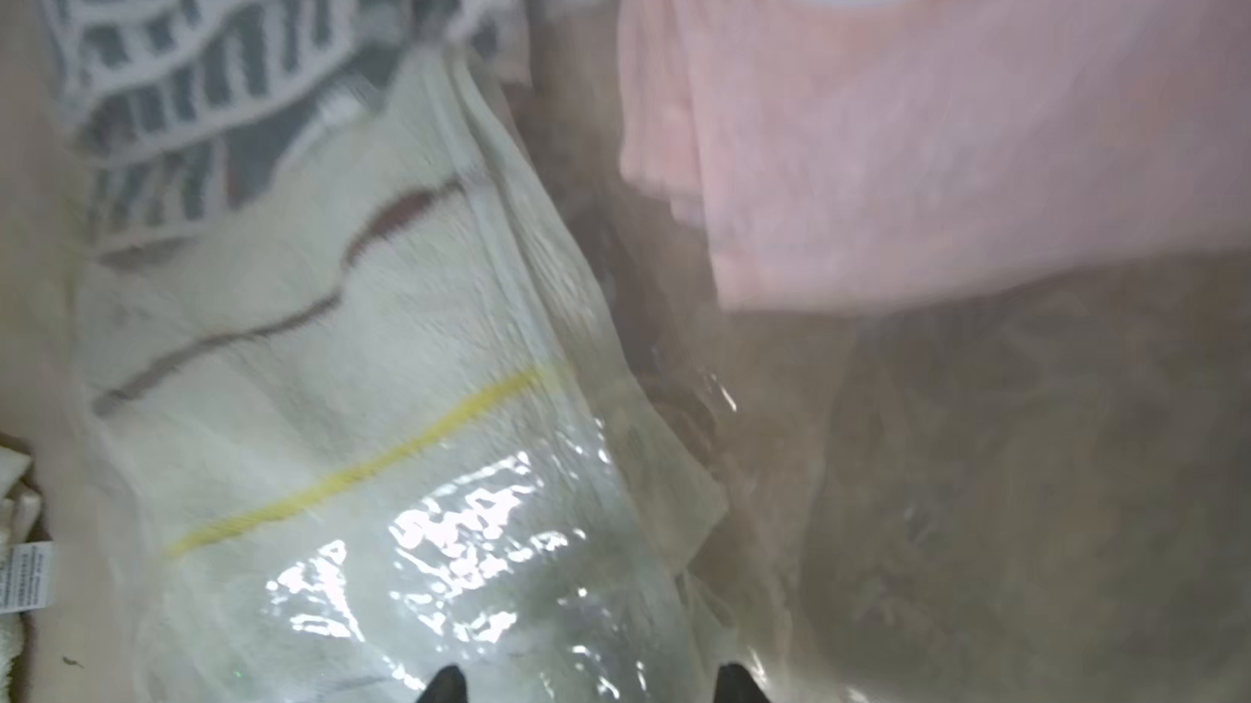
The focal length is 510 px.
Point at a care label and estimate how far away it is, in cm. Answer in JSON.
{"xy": [20, 586], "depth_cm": 23.0}
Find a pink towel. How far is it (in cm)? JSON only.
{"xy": [1045, 118], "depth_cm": 9.2}
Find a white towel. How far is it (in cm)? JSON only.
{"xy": [417, 486], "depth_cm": 11.6}
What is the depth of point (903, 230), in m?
0.10
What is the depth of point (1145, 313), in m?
0.11
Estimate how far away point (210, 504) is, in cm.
13.3
